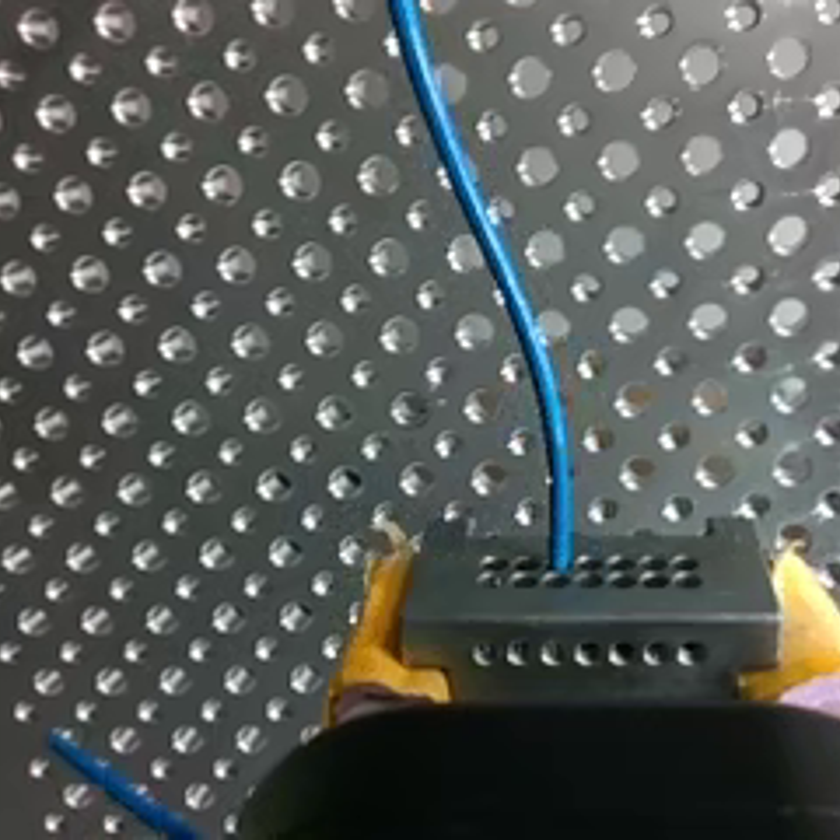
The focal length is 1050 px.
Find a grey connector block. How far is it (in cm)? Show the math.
Position in the image: (635, 628)
Endpoints: (403, 613), (774, 609)
Size in the image = sqrt((774 - 403)^2 + (613 - 609)^2) = 371 px
Actual size ≈ 4.0 cm
Depth = focal length * actual size / size in the image = 1050 * 4.0 / 371 = 11.3 cm
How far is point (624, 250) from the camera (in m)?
0.26
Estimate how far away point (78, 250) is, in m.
0.27
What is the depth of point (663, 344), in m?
0.27
